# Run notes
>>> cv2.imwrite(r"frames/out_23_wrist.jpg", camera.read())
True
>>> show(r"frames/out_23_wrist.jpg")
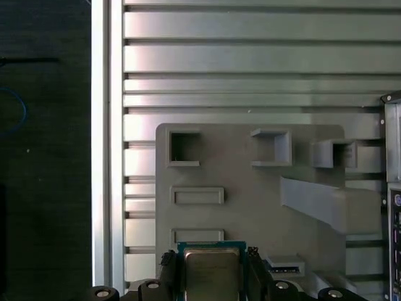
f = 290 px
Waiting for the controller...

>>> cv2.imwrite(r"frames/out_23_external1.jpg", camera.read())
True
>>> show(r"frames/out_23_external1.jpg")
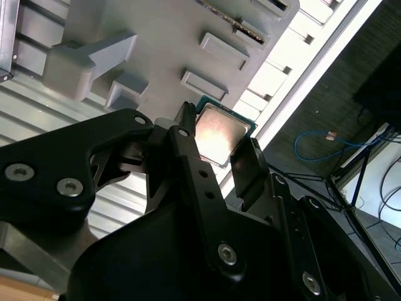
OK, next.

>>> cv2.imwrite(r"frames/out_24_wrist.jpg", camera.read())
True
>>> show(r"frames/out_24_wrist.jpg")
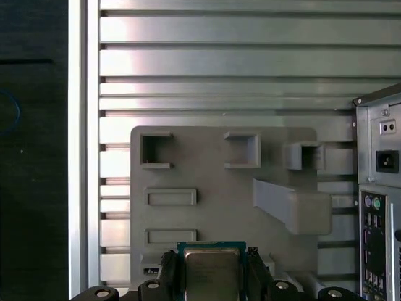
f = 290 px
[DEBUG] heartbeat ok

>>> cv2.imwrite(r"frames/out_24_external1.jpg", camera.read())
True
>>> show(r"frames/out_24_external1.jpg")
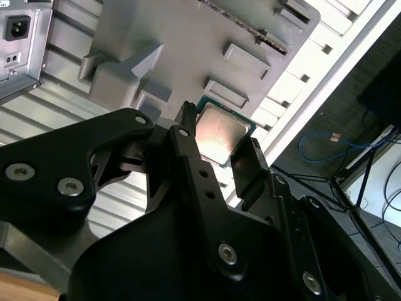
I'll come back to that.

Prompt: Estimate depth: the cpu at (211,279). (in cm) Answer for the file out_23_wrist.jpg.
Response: 14.8

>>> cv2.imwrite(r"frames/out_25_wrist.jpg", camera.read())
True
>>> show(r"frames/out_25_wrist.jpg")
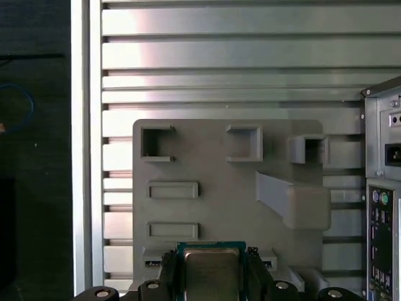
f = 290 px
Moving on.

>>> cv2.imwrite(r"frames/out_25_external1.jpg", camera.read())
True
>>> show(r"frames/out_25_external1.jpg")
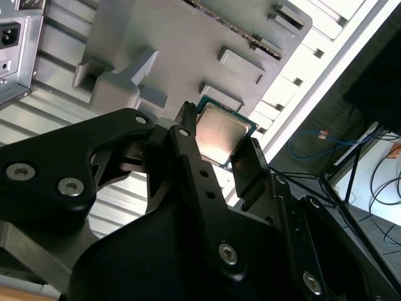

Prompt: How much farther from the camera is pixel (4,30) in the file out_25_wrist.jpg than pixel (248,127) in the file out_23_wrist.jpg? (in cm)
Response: 87.4

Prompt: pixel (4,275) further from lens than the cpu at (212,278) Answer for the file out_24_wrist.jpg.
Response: yep

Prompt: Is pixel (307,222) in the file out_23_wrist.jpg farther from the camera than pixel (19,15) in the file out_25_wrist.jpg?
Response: nope

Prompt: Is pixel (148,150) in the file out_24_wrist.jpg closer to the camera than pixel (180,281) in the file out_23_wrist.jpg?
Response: nope

